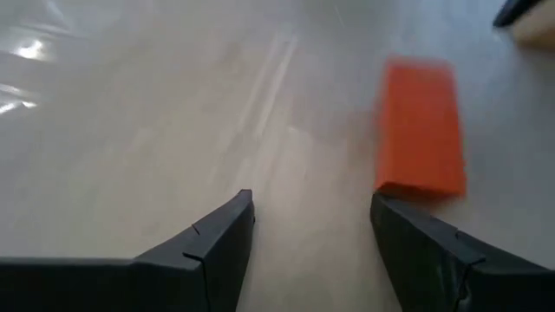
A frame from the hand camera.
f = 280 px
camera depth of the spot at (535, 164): 117mm.
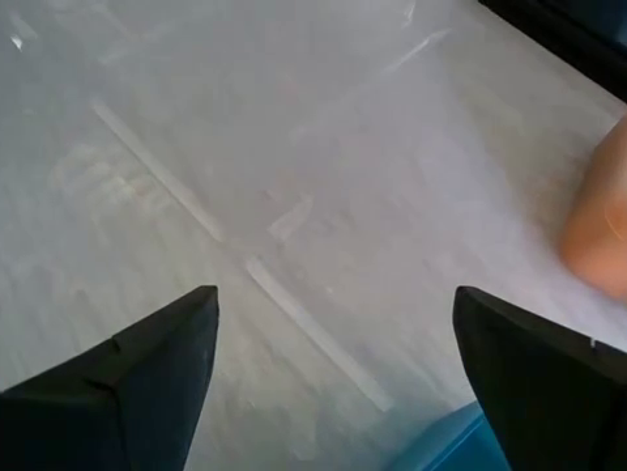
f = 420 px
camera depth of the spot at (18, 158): 230mm.
